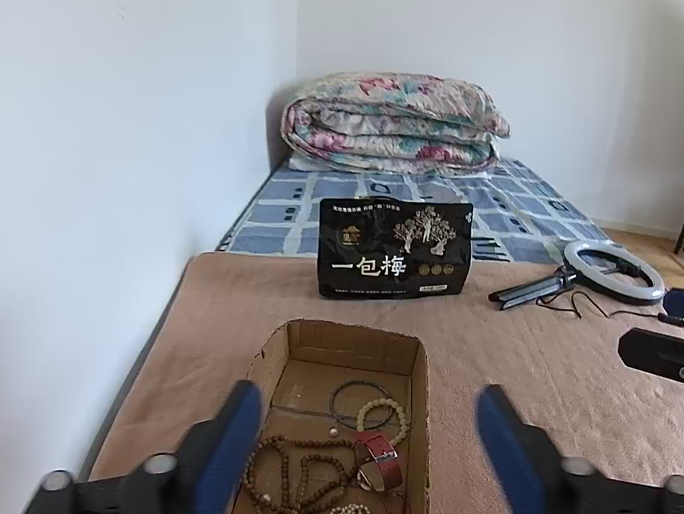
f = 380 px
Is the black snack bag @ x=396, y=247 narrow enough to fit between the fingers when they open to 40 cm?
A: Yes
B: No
A

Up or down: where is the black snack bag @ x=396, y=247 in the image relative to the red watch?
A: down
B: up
B

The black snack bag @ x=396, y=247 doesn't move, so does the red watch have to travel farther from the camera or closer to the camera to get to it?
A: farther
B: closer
A

